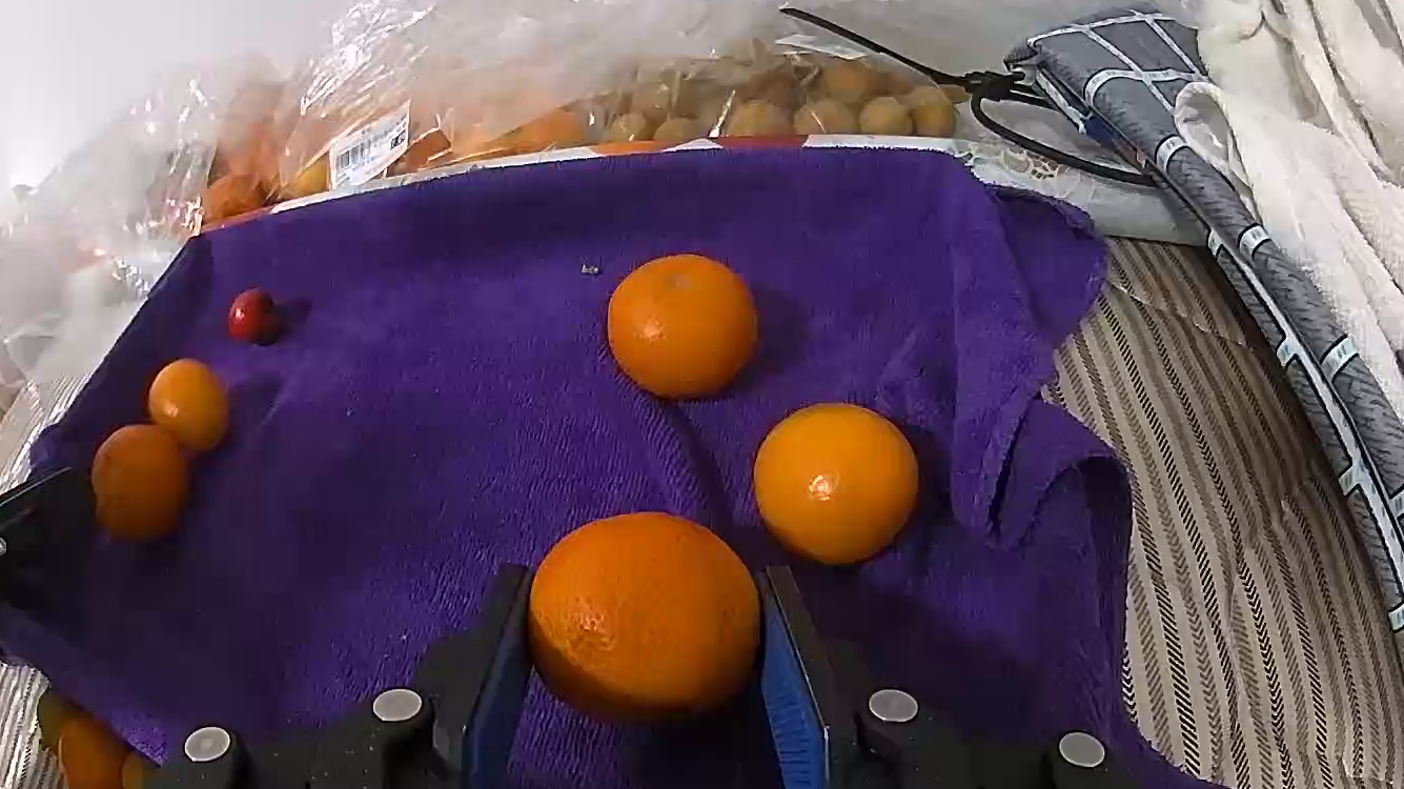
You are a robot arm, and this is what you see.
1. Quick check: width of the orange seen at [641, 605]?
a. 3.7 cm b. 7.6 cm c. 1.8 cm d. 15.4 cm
a.
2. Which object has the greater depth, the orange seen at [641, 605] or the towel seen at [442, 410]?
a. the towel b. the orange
a.
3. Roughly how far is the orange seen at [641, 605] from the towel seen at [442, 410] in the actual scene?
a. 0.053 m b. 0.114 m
b.
